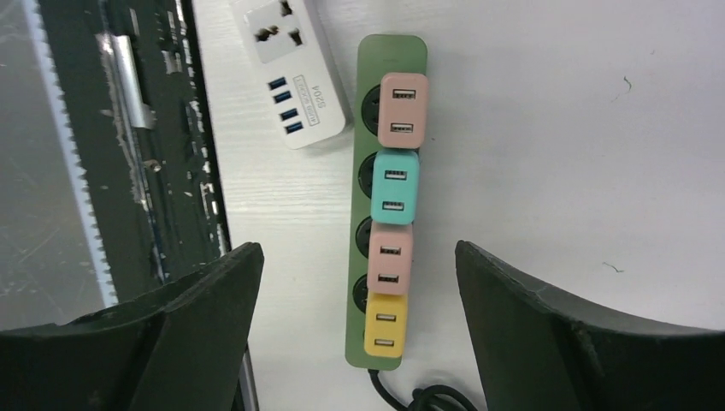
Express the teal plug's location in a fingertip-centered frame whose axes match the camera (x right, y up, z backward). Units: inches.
[0.9, 1.5, -2.3]
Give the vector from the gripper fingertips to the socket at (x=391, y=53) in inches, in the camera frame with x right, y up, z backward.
[0.8, 4.6, -3.5]
